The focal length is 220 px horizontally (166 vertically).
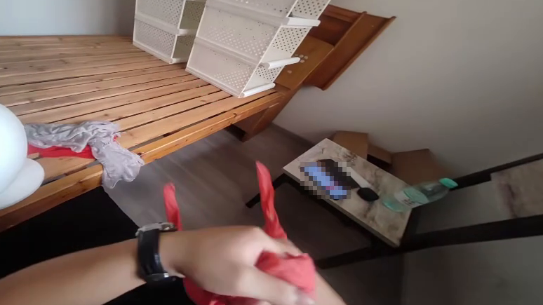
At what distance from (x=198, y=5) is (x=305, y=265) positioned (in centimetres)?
153.5

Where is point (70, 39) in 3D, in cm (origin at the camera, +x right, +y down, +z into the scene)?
(-113.1, -84.9, 83.1)

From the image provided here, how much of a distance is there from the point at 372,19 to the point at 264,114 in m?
0.756

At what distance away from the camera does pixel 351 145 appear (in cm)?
140.2

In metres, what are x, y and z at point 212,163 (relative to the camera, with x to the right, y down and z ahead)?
(-0.345, 0.099, 1.324)

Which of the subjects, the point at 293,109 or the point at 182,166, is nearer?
the point at 182,166

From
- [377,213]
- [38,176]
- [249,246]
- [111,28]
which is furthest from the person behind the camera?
[111,28]

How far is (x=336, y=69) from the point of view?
1263mm

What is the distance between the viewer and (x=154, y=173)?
1.048 metres

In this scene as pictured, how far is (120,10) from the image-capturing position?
1018 mm

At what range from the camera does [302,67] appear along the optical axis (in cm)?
123.5

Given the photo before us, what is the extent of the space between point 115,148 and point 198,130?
1.051 feet

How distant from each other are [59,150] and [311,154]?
92.1 cm

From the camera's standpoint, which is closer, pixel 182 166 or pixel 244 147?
pixel 182 166

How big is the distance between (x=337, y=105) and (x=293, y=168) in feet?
3.336

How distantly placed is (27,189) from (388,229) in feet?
3.359

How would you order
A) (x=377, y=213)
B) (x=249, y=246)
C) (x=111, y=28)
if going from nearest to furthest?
1. (x=249, y=246)
2. (x=377, y=213)
3. (x=111, y=28)

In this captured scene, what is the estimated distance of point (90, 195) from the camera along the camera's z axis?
21.08 inches

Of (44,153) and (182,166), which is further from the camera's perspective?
(182,166)

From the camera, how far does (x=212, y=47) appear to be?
3.003 ft

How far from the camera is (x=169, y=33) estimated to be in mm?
908

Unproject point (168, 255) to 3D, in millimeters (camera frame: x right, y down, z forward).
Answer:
(-102, 135, 228)

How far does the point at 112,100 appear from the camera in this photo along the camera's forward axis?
2.170 ft
